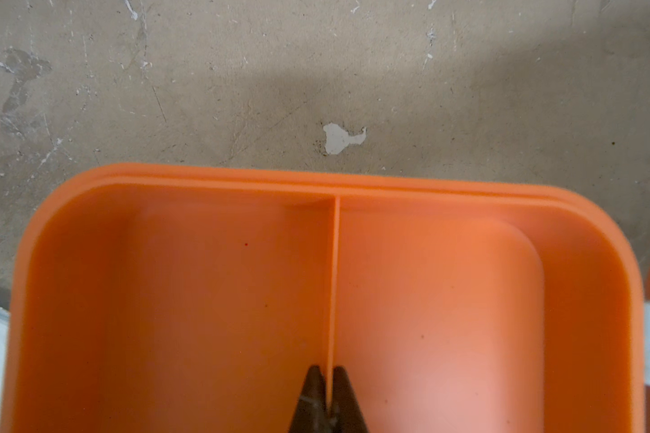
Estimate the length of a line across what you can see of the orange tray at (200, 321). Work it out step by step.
Real span ≈ 15.8 cm
Edges: (10, 325), (642, 325)
Apparent span = 642 - 10 = 632 px
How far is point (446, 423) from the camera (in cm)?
9.9
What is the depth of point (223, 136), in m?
0.209
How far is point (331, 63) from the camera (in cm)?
21.3
